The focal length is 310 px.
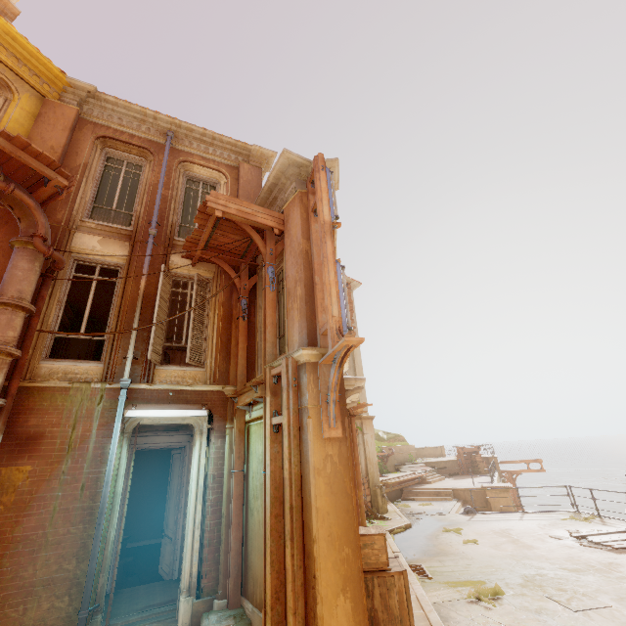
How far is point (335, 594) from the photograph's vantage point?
13.6ft

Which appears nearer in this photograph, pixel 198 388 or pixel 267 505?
pixel 267 505

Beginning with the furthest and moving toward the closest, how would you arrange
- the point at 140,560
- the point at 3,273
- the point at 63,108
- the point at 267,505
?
the point at 140,560 → the point at 63,108 → the point at 3,273 → the point at 267,505

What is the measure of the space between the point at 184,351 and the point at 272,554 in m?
12.3

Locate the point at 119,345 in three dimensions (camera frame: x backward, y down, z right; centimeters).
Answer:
(-723, 76, -446)

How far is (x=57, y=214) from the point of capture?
7.79 meters

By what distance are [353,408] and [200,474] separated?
18.9 feet

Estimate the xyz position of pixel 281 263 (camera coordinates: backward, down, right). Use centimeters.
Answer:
(-862, -136, -88)

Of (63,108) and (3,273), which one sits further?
(63,108)

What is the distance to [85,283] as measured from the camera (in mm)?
10203

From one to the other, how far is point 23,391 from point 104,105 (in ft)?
27.5

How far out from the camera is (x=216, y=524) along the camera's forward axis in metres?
6.62

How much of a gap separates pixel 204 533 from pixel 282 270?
6396 mm

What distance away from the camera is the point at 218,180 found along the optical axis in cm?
1074

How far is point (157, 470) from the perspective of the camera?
1307 centimetres

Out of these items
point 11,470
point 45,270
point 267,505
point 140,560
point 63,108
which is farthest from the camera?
point 140,560

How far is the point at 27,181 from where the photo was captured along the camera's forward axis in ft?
22.8

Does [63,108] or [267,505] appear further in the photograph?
[63,108]

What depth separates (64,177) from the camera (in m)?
6.91

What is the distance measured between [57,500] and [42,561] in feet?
3.00

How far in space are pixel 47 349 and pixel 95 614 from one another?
16.9ft

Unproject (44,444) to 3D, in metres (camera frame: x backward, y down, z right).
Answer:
(-5.96, 2.50, -5.11)

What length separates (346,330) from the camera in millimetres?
5109
